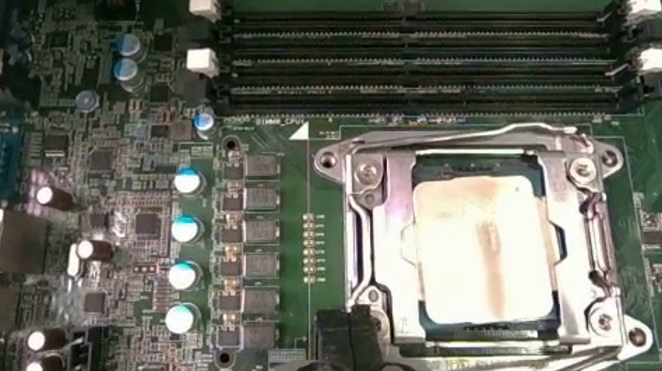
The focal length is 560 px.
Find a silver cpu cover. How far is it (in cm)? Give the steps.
Location: (468, 261)
Edges: (345, 273), (608, 230)
Apparent span = √((608 − 345)² + (273 − 230)²) = 266 px
Actual span ≈ 8.4 cm
Distance from the camera = focal length × actual span ÷ apparent span = 560 × 8.4 ÷ 266 = 17.7 cm
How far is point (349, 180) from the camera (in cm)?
17.6
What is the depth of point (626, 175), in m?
0.18
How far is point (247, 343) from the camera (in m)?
0.16
